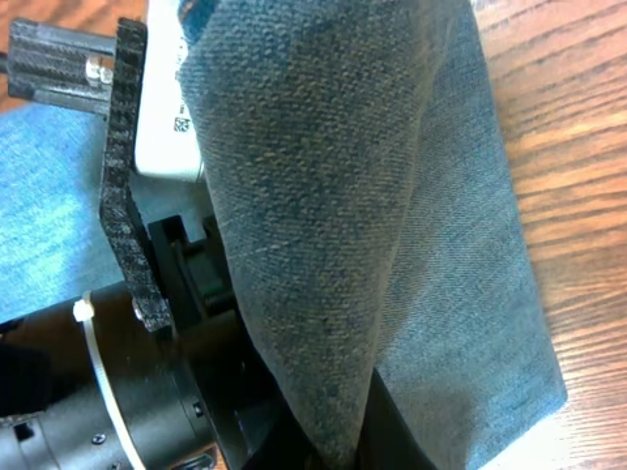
Taking depth into account, the surface at (30, 131) and the surface at (450, 400) are 22 cm apart.
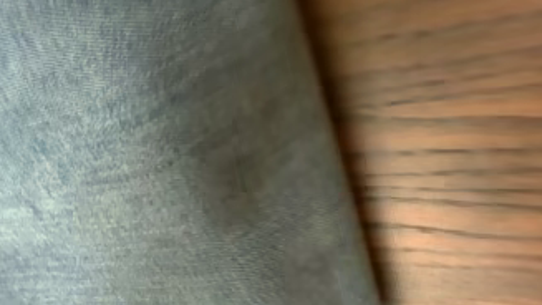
Taking depth into account, the surface at (42, 261) and the surface at (390, 297) are 11 cm apart.
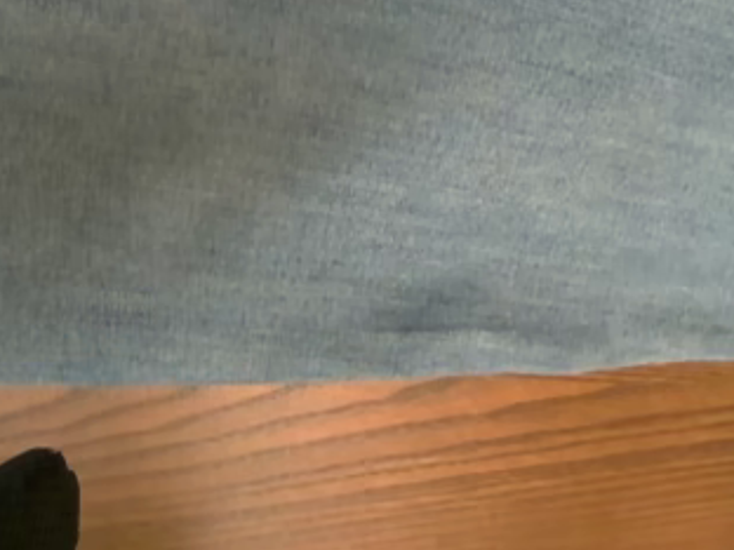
Taking depth into account, the surface at (549, 534) and the surface at (158, 417) are 19 cm apart.
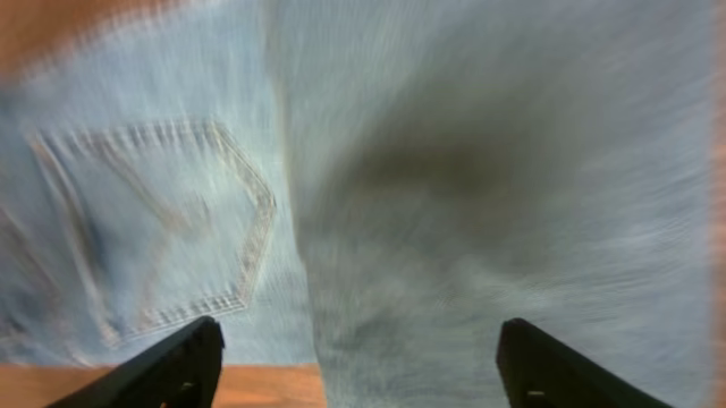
Taking depth into account, the surface at (660, 343) and the surface at (515, 25) are 17 cm apart.
